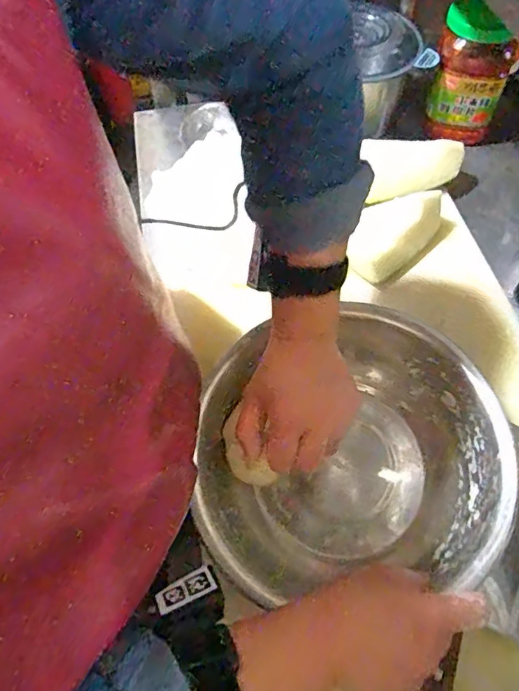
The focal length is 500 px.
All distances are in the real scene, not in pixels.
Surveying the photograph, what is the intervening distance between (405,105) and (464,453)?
0.515m

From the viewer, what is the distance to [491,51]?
59.5cm

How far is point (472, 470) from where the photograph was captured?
0.463m

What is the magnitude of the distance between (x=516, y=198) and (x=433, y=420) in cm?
36.5

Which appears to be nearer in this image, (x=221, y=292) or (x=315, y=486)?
(x=315, y=486)

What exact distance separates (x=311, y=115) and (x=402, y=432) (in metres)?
0.334

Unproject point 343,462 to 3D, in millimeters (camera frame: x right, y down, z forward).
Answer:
(86, 112, 508)

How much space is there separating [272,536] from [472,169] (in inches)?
22.57

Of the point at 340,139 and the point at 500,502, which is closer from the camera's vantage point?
the point at 340,139

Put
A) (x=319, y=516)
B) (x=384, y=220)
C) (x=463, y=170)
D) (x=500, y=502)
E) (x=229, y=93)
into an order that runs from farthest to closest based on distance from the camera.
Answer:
(x=463, y=170), (x=384, y=220), (x=319, y=516), (x=500, y=502), (x=229, y=93)

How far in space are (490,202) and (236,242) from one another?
1.197 ft

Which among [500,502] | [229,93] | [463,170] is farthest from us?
[463,170]

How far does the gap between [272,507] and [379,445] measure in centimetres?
12.1

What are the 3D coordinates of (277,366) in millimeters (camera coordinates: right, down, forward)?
(17, 15, 420)

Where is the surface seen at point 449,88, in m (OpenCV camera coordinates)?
(0.268, -0.362, 0.642)

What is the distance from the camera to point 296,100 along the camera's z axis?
0.953 feet

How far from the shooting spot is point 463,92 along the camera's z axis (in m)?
0.640

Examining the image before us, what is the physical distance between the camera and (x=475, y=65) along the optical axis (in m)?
0.609

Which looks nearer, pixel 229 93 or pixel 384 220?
pixel 229 93

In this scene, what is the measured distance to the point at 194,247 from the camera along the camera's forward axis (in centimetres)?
60.4

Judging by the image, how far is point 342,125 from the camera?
0.995ft

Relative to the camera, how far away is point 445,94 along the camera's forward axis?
65.3 cm

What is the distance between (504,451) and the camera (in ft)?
1.386
